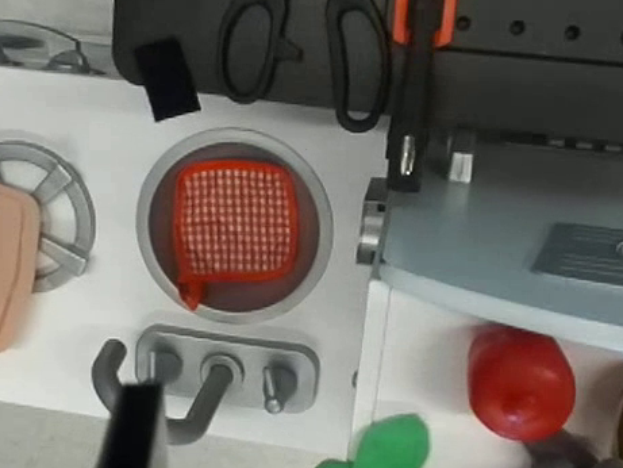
the spot at (35,4) range from camera: 1260 mm.
spatial distance the spot at (239,319) to the spot at (535,291): 488 mm.
estimated 3D distance, the spot at (338,84) to the spot at (35,4): 857 mm.
far object the spot at (338,84) vs the spot at (239,319): The spot at (239,319).
the spot at (303,0) range from camera: 506 mm.
the spot at (535,291) z distance from camera: 378 mm.
